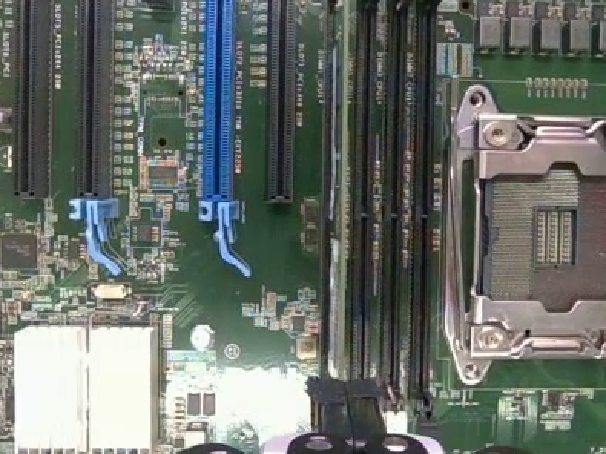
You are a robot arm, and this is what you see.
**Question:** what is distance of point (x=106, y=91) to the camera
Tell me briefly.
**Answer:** Somewhere near 203 millimetres.

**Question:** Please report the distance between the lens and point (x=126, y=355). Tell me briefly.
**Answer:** Estimated at 201 millimetres.

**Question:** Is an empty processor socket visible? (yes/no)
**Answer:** Yes.

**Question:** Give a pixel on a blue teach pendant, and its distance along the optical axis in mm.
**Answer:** This photo doesn't show any blue teach pendant.

